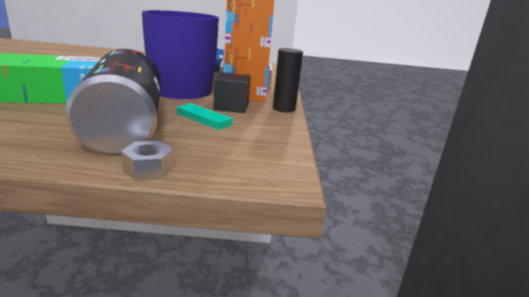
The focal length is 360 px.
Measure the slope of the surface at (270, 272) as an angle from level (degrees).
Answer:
~0 deg
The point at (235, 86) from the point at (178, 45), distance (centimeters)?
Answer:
~8 centimetres
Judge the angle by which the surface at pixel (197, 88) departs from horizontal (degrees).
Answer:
~82 deg
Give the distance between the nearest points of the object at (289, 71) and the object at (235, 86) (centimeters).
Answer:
~3 centimetres
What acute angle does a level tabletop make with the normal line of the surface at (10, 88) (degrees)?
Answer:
~0 deg
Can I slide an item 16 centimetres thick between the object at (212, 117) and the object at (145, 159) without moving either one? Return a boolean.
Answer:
false
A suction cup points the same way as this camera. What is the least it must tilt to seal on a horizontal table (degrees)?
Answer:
~66 deg
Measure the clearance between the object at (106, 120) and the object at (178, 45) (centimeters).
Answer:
~4 centimetres
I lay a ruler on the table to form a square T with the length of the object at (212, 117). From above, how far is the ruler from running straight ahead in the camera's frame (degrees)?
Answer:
~37 deg
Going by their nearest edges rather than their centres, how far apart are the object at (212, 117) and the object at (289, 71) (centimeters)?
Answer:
~8 centimetres
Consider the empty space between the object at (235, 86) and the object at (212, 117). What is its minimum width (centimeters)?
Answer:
~2 centimetres
